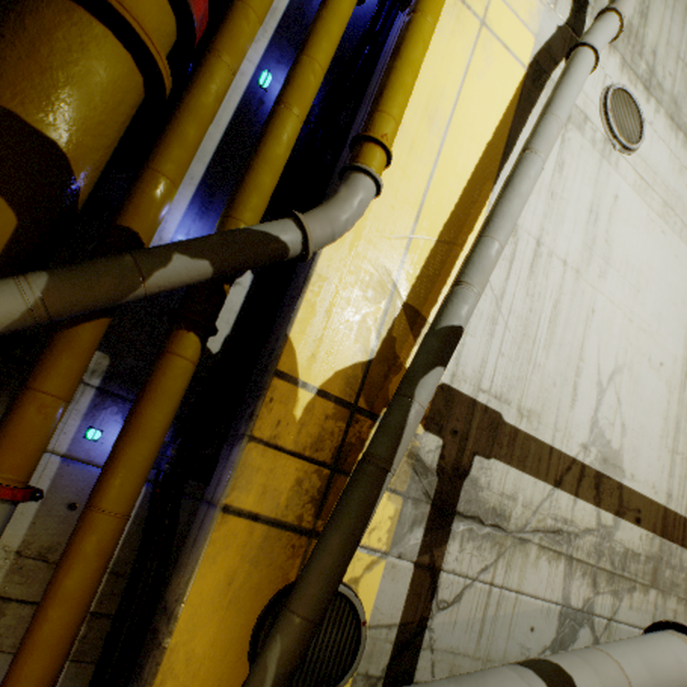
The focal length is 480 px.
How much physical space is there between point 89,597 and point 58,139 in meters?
2.47

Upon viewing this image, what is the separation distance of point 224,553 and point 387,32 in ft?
15.7

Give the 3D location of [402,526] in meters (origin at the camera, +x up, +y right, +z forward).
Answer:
(-1.42, 0.46, 3.58)

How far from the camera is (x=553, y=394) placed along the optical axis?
4603 mm

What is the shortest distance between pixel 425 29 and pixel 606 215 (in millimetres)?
2982

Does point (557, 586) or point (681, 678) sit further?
point (557, 586)

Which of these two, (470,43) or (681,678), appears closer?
(681,678)

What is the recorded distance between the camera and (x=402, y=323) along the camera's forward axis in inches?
153

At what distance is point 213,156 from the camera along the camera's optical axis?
12.8ft

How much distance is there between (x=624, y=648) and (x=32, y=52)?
5078mm

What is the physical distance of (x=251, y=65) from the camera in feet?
13.7

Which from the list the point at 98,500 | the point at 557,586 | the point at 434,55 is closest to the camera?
the point at 98,500

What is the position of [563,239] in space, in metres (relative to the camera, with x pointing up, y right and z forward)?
(1.08, 2.34, 5.05)

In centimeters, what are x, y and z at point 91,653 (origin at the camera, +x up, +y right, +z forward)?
(-192, -155, 295)

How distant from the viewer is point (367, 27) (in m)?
4.70

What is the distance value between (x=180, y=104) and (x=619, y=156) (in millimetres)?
5025

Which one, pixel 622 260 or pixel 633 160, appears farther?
pixel 633 160

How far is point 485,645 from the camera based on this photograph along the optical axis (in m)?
3.74

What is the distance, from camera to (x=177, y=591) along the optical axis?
296cm

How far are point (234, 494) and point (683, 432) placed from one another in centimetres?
557

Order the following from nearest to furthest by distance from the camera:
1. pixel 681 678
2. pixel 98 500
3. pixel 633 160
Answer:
1. pixel 98 500
2. pixel 681 678
3. pixel 633 160

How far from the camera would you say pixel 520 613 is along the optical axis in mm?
3966

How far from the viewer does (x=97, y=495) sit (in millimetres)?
2808
